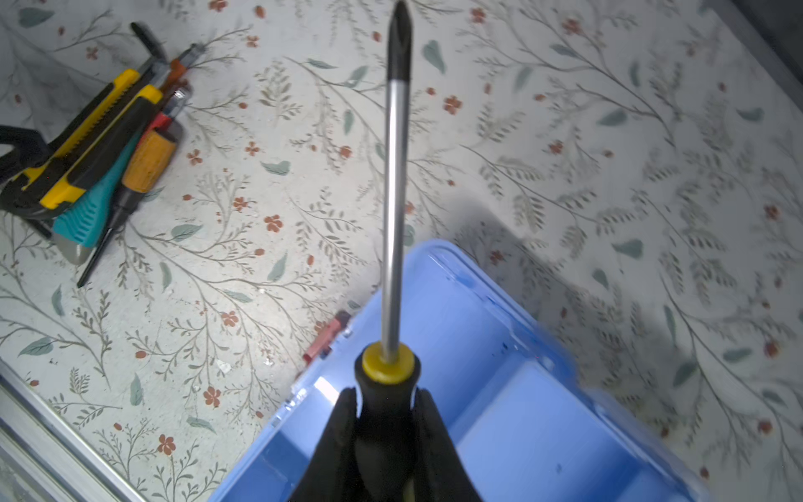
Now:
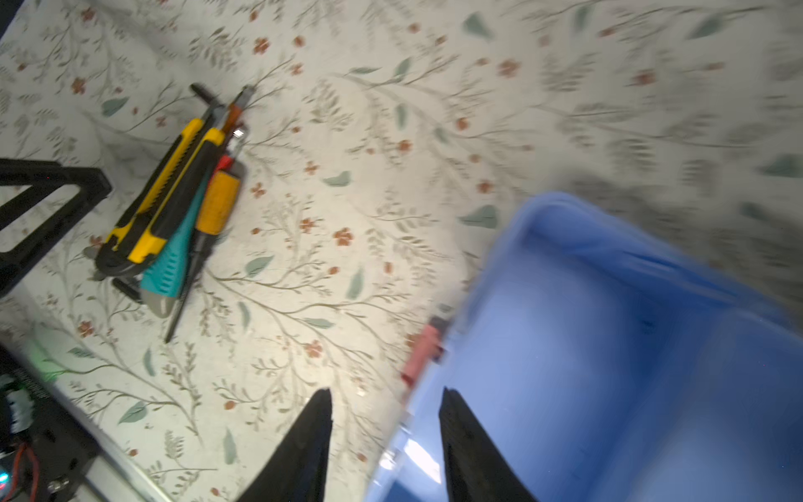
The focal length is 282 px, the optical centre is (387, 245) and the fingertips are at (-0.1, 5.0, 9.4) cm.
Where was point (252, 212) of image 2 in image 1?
[186, 178]
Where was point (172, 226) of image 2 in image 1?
[93, 178]
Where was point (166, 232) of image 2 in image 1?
[85, 183]
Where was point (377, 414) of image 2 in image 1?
[279, 382]
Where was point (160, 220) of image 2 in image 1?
[80, 170]
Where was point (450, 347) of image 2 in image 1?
[335, 348]
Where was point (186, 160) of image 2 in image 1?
[115, 112]
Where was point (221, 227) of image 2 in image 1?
[150, 186]
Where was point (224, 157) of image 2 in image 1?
[161, 116]
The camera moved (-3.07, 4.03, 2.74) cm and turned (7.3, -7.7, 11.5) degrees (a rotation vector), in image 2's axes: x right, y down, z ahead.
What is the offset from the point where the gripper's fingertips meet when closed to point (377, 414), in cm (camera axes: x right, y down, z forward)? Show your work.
Same point in image 1: (279, 382)
Lens distortion: small, but non-square pixels can throw off triangulation
Estimated depth ≈ 23.8 cm
Right of the camera ≈ -0.8 cm
Down from the camera ≈ 13.4 cm
From the fingertips = (right, down, depth) - fingertips = (-0.8, 13.4, 23.8) - (-0.1, 5.0, 9.4) = (-0.7, 8.4, 14.4) cm
Between the fingers? no
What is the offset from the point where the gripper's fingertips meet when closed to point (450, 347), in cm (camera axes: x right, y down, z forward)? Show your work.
Same point in image 1: (335, 348)
Lens distortion: small
Without the rotation = (335, 348) rotated by (-7.3, 7.7, -11.5) degrees = (398, 394)
Shift in x = 398 - 450 = -52 px
Pixels from centre = 398 - 387 = 11 px
Depth = (focal length × move right - pixels from centre × move ahead) / shift = (282 × (-3.07) - 11 × 2.74) / (-52) = (-865.74 - 30.14) / (-52) = -895.88 / (-52) = 17.2 cm
Right of the camera ≈ 3.9 cm
Down from the camera ≈ 5.9 cm
From the fingertips = (right, down, depth) - fingertips = (3.9, 5.9, 17.2) - (-0.1, 5.0, 9.4) = (4.0, 0.9, 7.8) cm
Between the fingers? no
